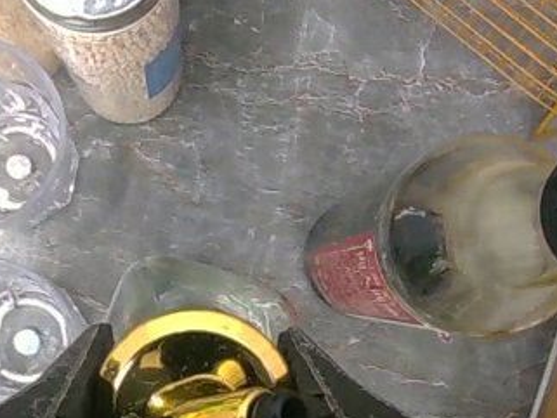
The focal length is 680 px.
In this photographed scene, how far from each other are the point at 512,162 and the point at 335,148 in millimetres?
201

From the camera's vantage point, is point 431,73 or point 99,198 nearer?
point 99,198

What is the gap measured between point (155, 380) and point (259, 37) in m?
0.305

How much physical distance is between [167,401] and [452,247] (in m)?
0.121

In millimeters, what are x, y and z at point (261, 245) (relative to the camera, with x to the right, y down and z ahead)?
(-10, 21, 378)

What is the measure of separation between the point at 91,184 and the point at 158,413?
0.930ft

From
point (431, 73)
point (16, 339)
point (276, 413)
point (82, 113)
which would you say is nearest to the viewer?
point (276, 413)

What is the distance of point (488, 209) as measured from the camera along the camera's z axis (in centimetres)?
19.2

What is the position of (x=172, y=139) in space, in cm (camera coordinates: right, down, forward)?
(-6.0, -3.8, 37.9)

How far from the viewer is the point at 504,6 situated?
1.351ft

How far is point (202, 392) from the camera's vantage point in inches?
4.21

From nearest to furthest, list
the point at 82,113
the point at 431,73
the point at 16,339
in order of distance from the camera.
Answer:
the point at 16,339 → the point at 82,113 → the point at 431,73

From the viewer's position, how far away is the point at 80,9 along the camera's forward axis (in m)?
0.230

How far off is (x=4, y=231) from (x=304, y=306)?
0.171 m

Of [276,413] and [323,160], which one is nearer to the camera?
[276,413]

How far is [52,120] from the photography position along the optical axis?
34.9 cm

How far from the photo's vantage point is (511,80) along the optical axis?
0.408 m

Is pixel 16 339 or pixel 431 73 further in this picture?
pixel 431 73

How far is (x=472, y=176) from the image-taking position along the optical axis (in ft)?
0.658

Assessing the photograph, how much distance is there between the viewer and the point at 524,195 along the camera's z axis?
0.576 feet

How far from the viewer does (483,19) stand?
410 mm

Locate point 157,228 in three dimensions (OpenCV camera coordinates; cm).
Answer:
(-6.8, 1.1, 37.2)

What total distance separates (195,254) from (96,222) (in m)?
0.057
